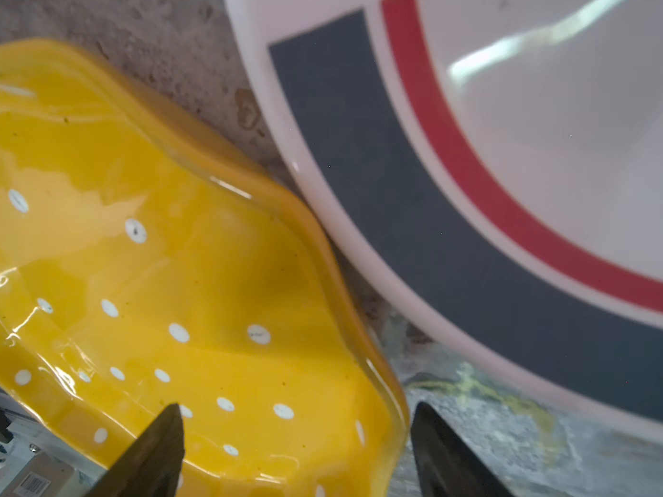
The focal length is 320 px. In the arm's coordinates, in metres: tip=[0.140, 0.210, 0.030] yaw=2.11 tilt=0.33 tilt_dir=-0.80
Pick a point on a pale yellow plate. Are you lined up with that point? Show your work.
Pale yellow plate: pixel (128, 276)
Going straight down, the gripper lands at: (307, 385)
Gap right in the image ≈ -0.066 m
Gap up in the image ≈ 0.026 m
Image right, in the arm's axes = (cos(yaw), sin(yaw)) = (cos(2.11), sin(2.11)) = (-0.513, 0.858)
Image up, in the arm's axes = (-sin(yaw), cos(yaw)) = (-0.858, -0.513)
Move = gap right × image right + gap up × image up = -0.066 × (-0.513, 0.858) + 0.026 × (-0.858, -0.513) = (0.012, -0.070) m
Target = tip + move = (0.140, 0.210) + (0.012, -0.070) = (0.152, 0.140) m
Distance to move = √(0.012² + (-0.070)²) = 0.071 m
Lined up (within 0.02 m)? 0.071 ≥ 0.02, so no
